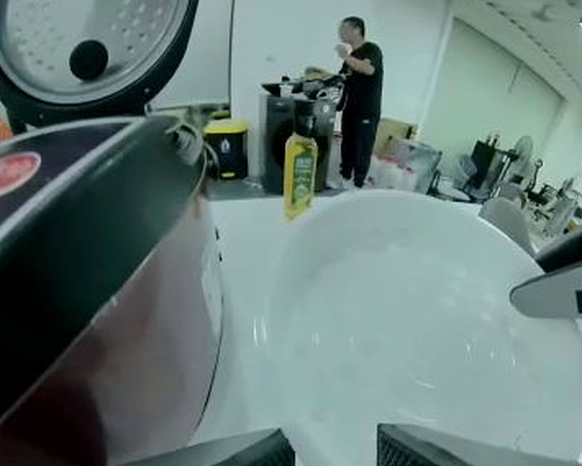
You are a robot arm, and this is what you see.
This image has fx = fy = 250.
How far away does the tray at pixel (415, 332) sit from the point where this was shot?
It's about 14.8 centimeters away.
Which is at less depth: pixel (210, 105) or pixel (392, 327)?
pixel (392, 327)
Pixel (277, 133) vs pixel (523, 322): is the first one nearer the camera? Answer yes or no.
No.
The tray at pixel (415, 332) to pixel (523, 322), how far?
About 9.0 centimeters apart.
Find the real distance, not the image one, between pixel (277, 133) and pixel (389, 388).
It comes to 228.9 centimeters.
how much further is pixel (197, 99) than pixel (389, 388) from the cam
263.2 centimeters farther.
